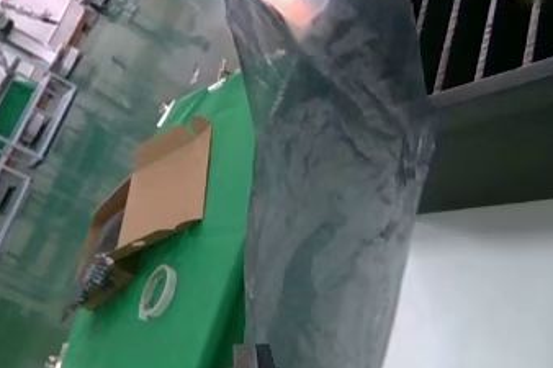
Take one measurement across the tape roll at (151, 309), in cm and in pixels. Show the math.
True size: about 9.5 cm
Edges: (144, 319), (170, 268)
Apparent size = sqrt((170 - 144)^2 + (319 - 268)^2) = 57 px
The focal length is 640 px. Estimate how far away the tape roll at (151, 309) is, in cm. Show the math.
Distance from the camera = focal length * true size / apparent size = 640 * 9.5 / 57 = 106.7 cm
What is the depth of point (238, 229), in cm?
95.3
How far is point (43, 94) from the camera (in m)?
6.932
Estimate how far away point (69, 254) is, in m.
4.613
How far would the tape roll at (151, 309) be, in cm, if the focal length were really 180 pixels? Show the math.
Distance from the camera = focal length * true size / apparent size = 180 * 9.5 / 57 = 30.0 cm
